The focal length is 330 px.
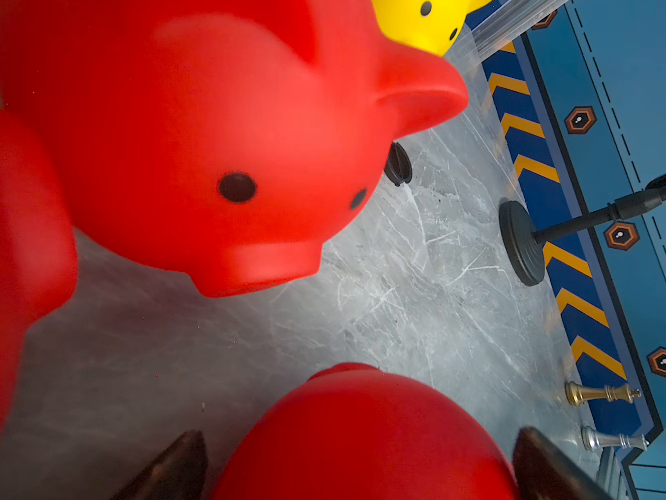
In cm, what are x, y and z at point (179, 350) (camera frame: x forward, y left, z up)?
(12.3, 5.4, -3.4)

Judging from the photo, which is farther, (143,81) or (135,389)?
(135,389)

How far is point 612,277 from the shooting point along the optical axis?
0.516 metres

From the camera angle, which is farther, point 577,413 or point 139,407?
point 577,413

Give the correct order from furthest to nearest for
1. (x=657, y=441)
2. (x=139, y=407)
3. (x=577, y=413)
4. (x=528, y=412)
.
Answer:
(x=657, y=441) > (x=577, y=413) > (x=528, y=412) > (x=139, y=407)

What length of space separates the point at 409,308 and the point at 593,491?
15.9 centimetres

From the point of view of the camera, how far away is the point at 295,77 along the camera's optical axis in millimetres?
70

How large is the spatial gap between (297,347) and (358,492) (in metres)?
0.092

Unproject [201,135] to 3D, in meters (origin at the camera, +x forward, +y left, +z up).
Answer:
(0.070, 0.026, 0.021)

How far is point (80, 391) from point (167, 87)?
0.088 m

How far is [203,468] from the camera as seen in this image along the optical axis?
94 millimetres

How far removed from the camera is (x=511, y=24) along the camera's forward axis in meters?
0.595

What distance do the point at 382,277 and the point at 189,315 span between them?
4.70 inches

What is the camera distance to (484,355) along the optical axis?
0.922 feet

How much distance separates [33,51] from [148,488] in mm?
84

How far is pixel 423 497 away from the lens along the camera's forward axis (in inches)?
2.57

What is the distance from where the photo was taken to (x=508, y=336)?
0.328 m

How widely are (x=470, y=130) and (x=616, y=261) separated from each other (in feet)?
1.183

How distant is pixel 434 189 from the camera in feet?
0.953

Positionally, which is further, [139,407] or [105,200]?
[139,407]

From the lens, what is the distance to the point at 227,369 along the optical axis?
132 millimetres

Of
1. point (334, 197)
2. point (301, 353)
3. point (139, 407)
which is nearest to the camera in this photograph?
point (334, 197)

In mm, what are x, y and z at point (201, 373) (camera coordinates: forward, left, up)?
(125, 48, -43)
